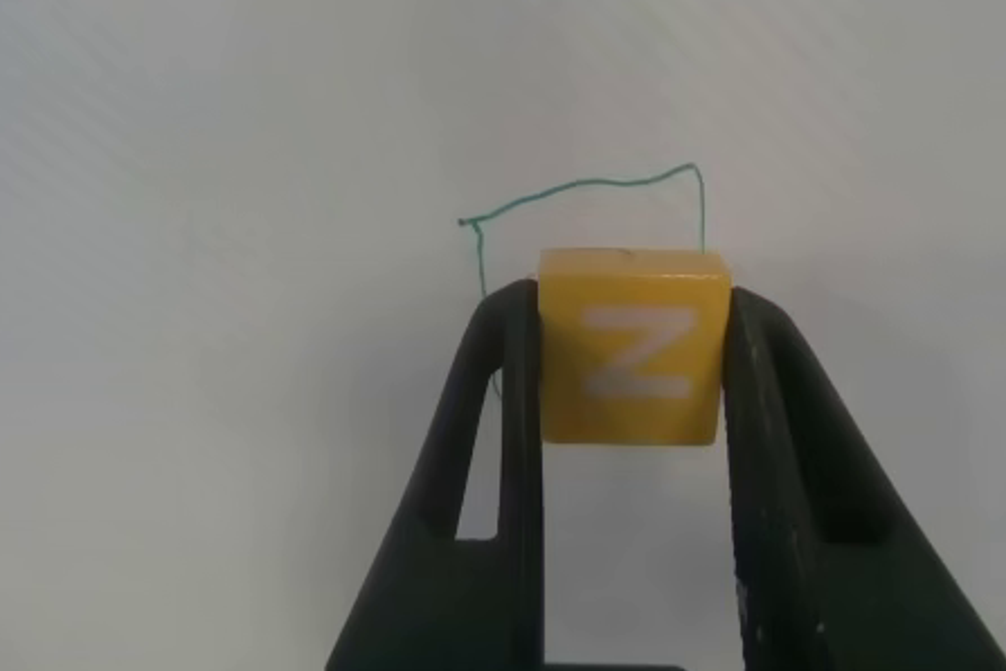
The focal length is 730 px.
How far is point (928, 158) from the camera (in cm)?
15.0
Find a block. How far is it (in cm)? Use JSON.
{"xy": [633, 305], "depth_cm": 11.5}
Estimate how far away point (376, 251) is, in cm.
15.4
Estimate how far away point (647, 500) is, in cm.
18.0
